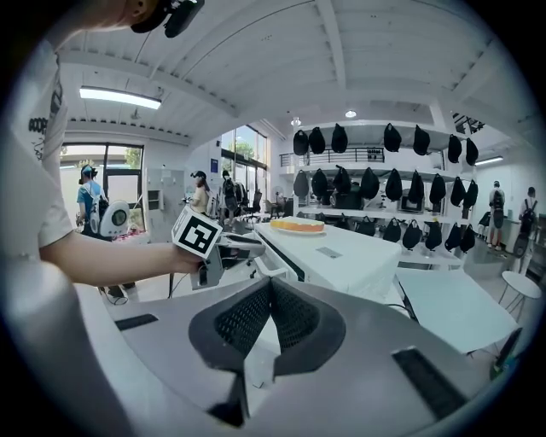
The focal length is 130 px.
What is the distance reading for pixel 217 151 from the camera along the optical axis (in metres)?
3.821

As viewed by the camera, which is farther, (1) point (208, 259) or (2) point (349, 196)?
(2) point (349, 196)

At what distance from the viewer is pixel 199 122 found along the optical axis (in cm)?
231.0

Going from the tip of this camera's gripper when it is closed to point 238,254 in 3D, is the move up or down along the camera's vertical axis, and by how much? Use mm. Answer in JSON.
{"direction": "down", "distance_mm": 27}

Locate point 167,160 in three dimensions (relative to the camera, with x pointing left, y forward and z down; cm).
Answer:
(267.3, 260.5, -140.9)

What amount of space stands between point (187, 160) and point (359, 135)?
3.900 m

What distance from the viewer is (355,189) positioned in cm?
111.6

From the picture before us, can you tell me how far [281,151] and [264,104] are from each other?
5.544 meters

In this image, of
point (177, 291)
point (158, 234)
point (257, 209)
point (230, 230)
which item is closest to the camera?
point (177, 291)

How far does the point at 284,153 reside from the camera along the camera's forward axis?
6.964 meters

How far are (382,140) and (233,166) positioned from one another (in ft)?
15.343

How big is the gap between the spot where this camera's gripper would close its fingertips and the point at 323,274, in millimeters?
113

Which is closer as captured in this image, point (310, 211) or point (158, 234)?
point (310, 211)

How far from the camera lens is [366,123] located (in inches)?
34.59

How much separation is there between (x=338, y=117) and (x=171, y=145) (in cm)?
607.4

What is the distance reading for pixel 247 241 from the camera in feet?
1.005

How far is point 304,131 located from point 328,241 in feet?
4.175

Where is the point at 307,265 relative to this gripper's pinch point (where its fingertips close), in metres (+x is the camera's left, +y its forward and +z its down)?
(-0.066, 0.103, 0.030)

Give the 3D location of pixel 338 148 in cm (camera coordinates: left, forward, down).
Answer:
(-59.3, 101.9, -61.8)

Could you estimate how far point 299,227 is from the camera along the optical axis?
32.6 cm

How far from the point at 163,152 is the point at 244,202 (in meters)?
3.110

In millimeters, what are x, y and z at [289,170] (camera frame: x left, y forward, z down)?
(-934, 6909, -2552)

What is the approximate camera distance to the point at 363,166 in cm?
97.3

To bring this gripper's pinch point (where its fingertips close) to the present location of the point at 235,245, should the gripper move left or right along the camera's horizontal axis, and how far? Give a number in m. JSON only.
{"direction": "left", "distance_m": 0.069}

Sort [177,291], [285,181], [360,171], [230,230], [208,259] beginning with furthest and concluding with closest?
[285,181] > [230,230] > [177,291] > [360,171] > [208,259]

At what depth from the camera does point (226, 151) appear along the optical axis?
4.326 metres

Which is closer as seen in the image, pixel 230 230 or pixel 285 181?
pixel 230 230
